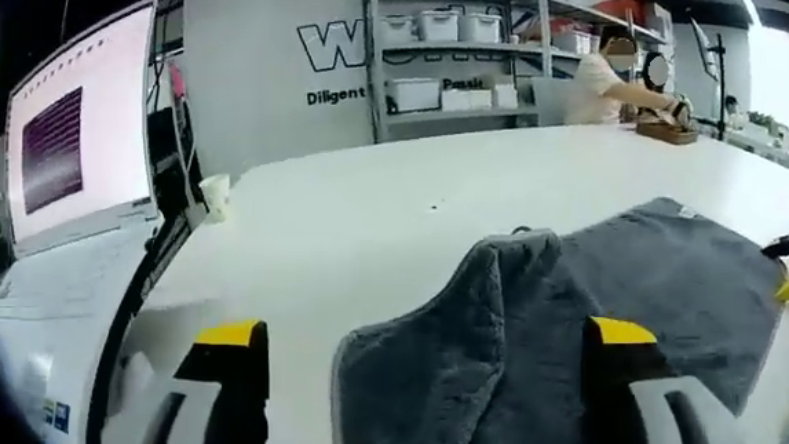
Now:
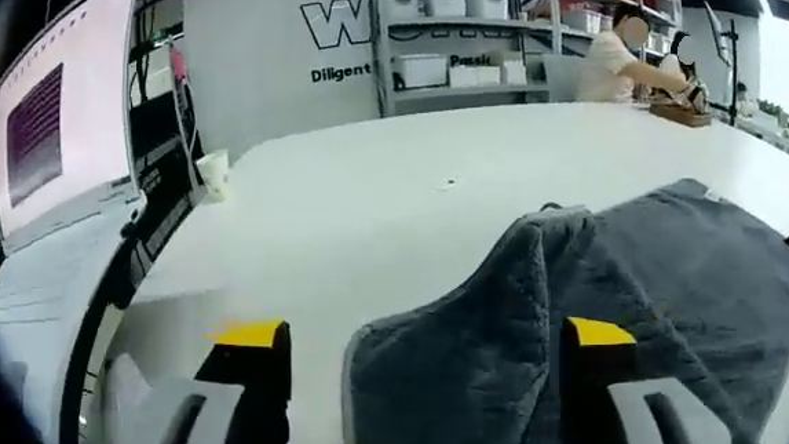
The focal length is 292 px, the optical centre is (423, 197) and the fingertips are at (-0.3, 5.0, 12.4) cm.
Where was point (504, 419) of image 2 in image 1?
[461, 407]
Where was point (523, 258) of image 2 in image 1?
[481, 274]
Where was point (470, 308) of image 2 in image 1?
[439, 317]
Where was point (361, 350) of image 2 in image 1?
[349, 353]
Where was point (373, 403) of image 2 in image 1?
[358, 396]
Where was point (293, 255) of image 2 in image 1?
[290, 272]
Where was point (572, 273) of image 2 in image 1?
[534, 289]
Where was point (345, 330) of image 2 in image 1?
[335, 336]
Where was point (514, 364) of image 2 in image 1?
[473, 363]
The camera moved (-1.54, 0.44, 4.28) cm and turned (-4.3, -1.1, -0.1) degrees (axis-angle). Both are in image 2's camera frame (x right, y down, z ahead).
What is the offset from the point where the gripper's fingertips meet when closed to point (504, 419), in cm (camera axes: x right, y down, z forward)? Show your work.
Match in image 1: (461, 407)
Lens distortion: too large to triangulate
Depth ≈ 13.1 cm
Right of the camera ≈ 4.8 cm
Down from the camera ≈ 13.2 cm
From the fingertips = (right, down, depth) − fingertips = (4.8, 13.2, 13.1) − (-0.3, 5.0, 12.4) = (5.1, 8.2, 0.7) cm
Between the fingers? no
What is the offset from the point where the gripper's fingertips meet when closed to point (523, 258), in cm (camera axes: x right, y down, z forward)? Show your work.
Match in image 1: (481, 274)
Lens distortion: too large to triangulate
Depth ≈ 17.7 cm
Right of the camera ≈ 6.5 cm
Down from the camera ≈ 3.9 cm
From the fingertips = (right, down, depth) − fingertips = (6.5, 3.9, 17.7) − (-0.3, 5.0, 12.4) = (6.8, -1.1, 5.3) cm
Between the fingers? no
